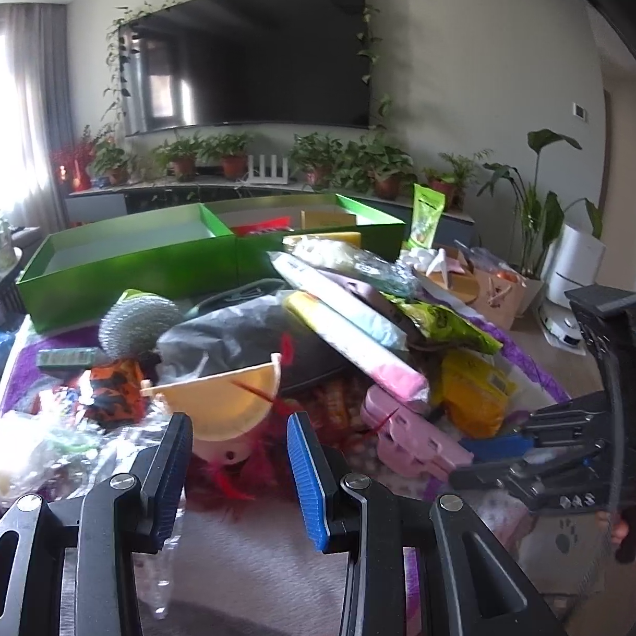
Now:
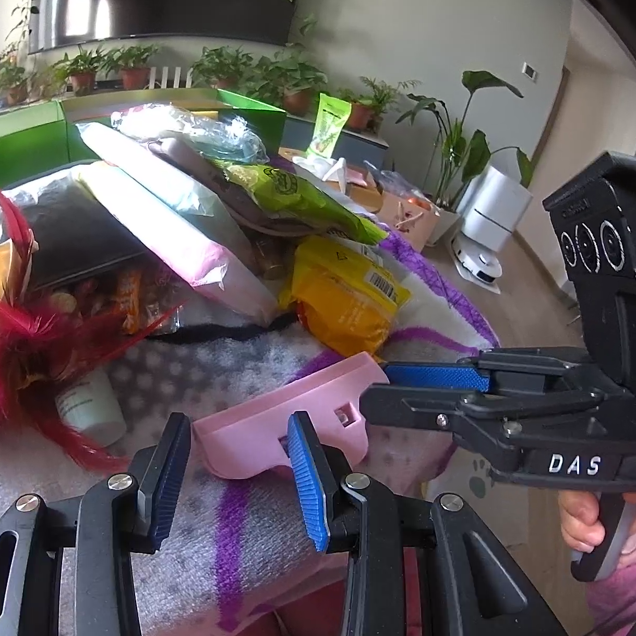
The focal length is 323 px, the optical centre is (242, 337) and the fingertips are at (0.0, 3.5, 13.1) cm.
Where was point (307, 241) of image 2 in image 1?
[447, 354]
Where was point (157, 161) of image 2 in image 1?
[356, 301]
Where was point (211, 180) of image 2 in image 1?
[393, 316]
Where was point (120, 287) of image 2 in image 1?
[327, 394]
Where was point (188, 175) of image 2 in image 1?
[380, 314]
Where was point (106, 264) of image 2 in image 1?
[319, 377]
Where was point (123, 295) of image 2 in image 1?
[330, 400]
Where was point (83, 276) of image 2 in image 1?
[304, 386]
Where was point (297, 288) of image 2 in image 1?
[445, 392]
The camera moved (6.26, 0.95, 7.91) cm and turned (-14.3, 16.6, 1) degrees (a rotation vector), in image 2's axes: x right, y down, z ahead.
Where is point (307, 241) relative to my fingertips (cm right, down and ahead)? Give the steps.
In image 1: (447, 354)
Lens distortion: too large to triangulate
Depth ~ 20.4 cm
Right of the camera ~ 4.3 cm
Down from the camera ~ -6.4 cm
From the fingertips = (right, down, depth) - fingertips = (4.3, -6.4, 20.4) - (0.0, 3.5, 13.1) = (4.3, -9.9, 7.3) cm
Between the fingers? no
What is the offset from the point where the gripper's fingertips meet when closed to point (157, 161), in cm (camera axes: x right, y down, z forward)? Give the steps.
In image 1: (356, 301)
Lens distortion: too large to triangulate
Depth ~ 14.8 cm
Right of the camera ~ -4.5 cm
Down from the camera ~ -9.3 cm
From the fingertips = (right, down, depth) - fingertips = (-4.5, -9.3, 14.8) - (0.0, 3.5, 13.1) = (-4.5, -12.8, 1.7) cm
Between the fingers? no
